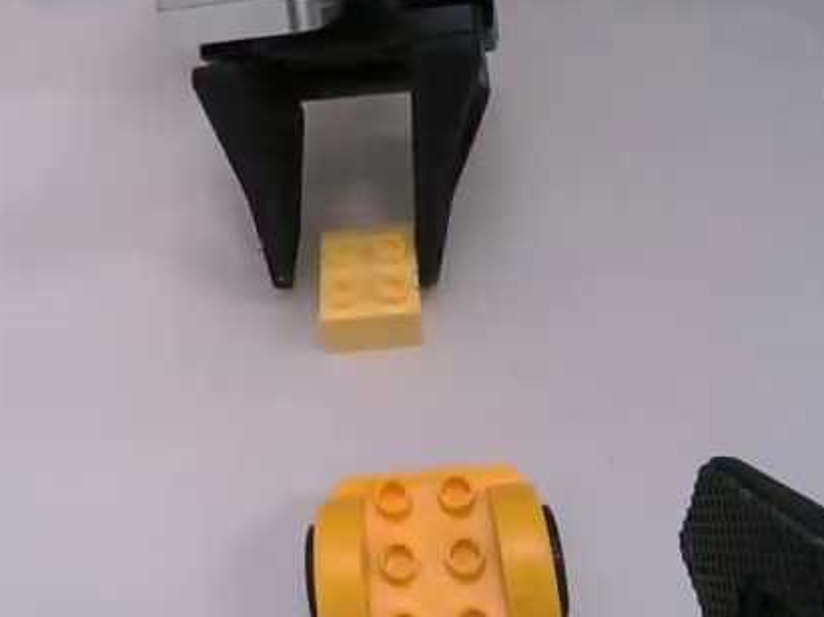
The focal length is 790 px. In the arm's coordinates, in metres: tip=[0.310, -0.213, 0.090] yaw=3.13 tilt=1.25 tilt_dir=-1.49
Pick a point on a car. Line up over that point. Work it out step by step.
Car: pixel (434, 577)
Going straight down, the gripper lands: below the picture
Error right in the picture ≈ 0.003 m
Error up in the picture ≈ 0.029 m
Picture right, in the arm's axes = (cos(yaw), sin(yaw)) = (cos(3.13), sin(3.13)) = (-1.000, 0.012)
Picture up, in the arm's axes = (-sin(yaw), cos(yaw)) = (-0.012, -1.000)
Move = error right × picture right + error up × picture up = 0.003 × (-1.000, 0.012) + 0.029 × (-0.012, -1.000) = (-0.003, -0.029) m
New position = tip + move = (0.310, -0.213) + (-0.003, -0.029) = (0.307, -0.242) m
Length of the move = √((-0.003)² + (-0.029)²) = 0.029 m
Lined up to begin with (within 0.02 m)? 0.029 ≥ 0.02, so no
